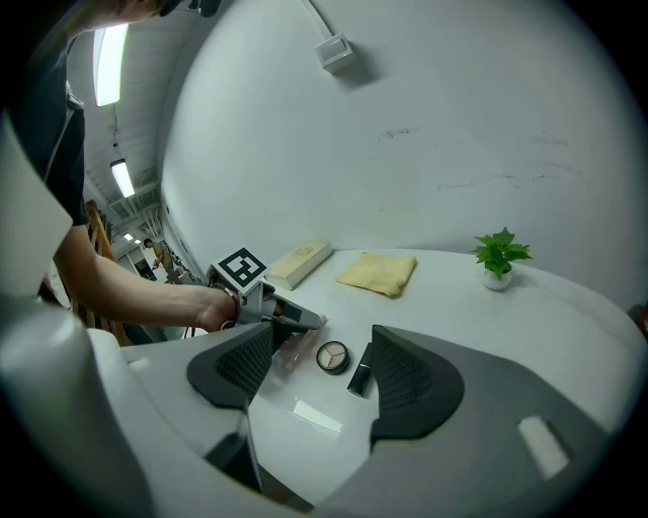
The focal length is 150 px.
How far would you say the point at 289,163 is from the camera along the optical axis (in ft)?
1.587

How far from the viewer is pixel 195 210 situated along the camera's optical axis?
1192 mm

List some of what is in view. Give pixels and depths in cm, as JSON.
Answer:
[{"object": "compact", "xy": [331, 356], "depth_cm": 20.5}]

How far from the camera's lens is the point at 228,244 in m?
1.077

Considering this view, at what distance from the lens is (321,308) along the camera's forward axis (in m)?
0.331

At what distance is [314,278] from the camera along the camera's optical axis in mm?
448

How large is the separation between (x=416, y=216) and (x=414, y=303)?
0.797ft

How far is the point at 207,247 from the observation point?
1.488m

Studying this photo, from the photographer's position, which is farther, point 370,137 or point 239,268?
point 370,137

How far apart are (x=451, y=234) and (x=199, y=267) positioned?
3428 millimetres

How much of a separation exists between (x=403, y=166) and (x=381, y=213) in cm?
14.4

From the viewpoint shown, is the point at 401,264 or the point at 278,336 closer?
the point at 278,336

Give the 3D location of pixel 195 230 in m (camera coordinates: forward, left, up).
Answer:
(1.465, 1.504, 0.283)

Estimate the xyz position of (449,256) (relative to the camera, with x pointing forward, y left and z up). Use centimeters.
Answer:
(33.0, -32.2, -0.6)

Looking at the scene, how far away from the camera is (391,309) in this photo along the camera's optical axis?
266mm

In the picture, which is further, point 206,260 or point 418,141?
point 206,260

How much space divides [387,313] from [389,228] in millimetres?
264

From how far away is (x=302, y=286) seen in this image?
16.90 inches
